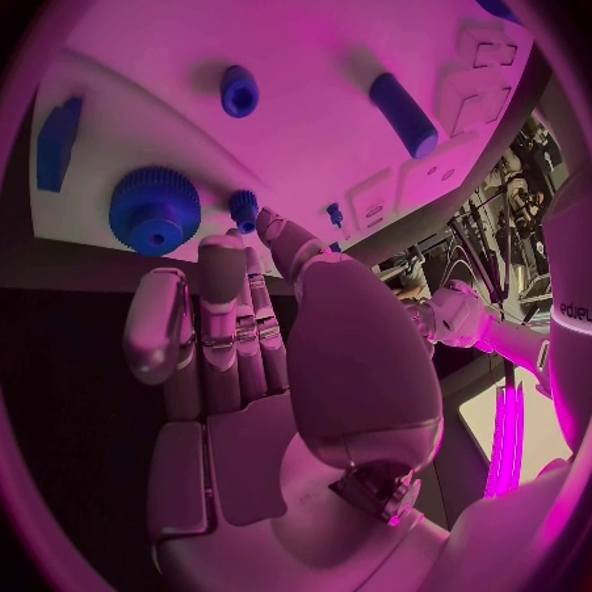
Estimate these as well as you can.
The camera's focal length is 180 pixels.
the blue cylinder at (404, 113) depth value: 5.3 centimeters.
the surface at (276, 202) distance to camera: 14.5 centimeters.
small blue peg pixel: (244, 209)
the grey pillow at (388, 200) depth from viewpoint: No grey pillow visible.
blue gear (x, y): (155, 209)
range the surface at (230, 134) to the surface at (361, 193): 13.7 centimeters.
